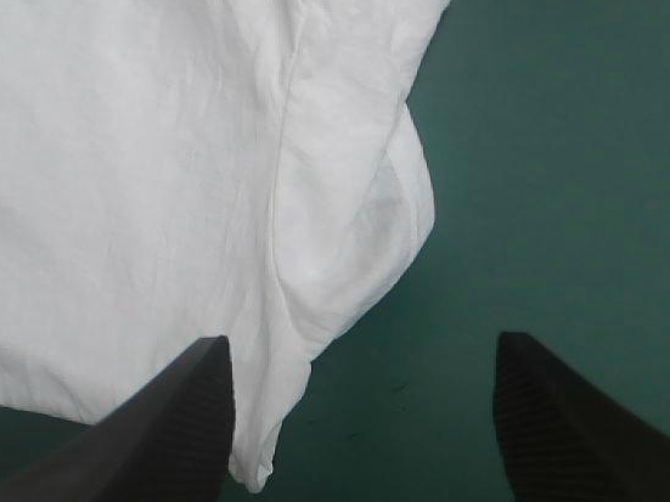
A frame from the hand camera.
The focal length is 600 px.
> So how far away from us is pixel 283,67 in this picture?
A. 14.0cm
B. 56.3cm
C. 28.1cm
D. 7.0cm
C. 28.1cm
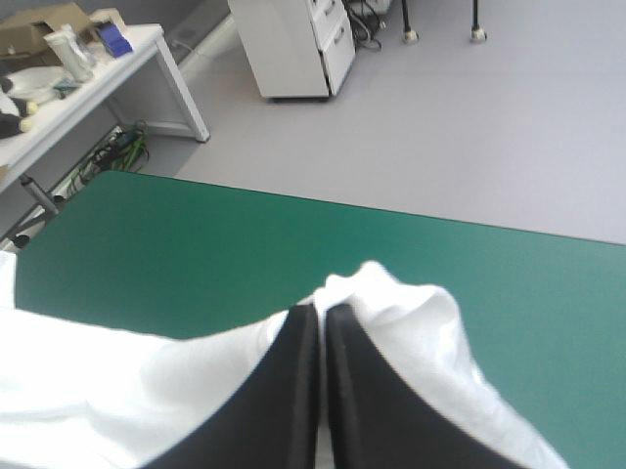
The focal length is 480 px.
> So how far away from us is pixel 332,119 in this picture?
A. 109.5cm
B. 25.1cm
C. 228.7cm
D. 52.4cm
C. 228.7cm
